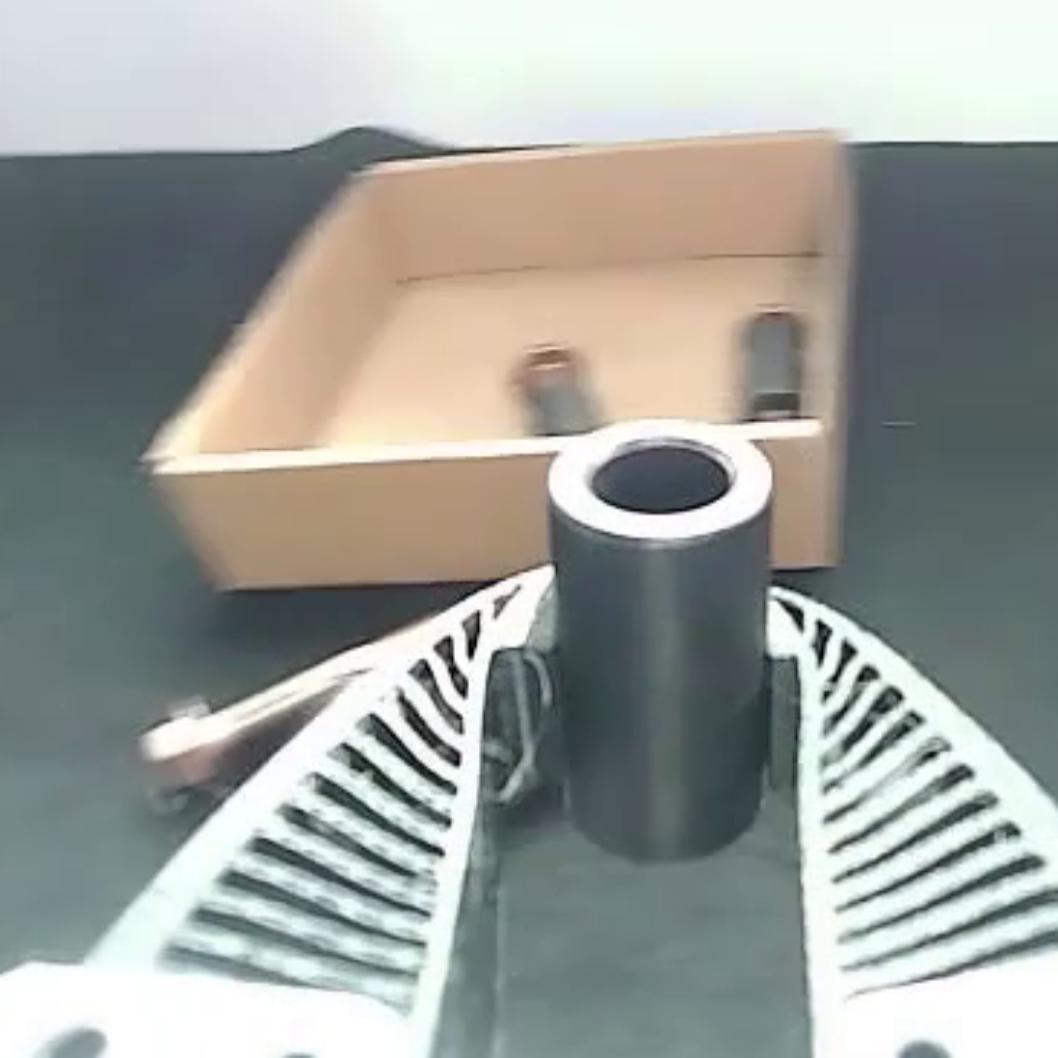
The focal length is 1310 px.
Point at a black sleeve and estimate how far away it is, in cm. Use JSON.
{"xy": [657, 660], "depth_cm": 11.6}
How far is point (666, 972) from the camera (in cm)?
24.2
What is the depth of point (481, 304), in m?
0.438
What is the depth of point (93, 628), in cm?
33.7
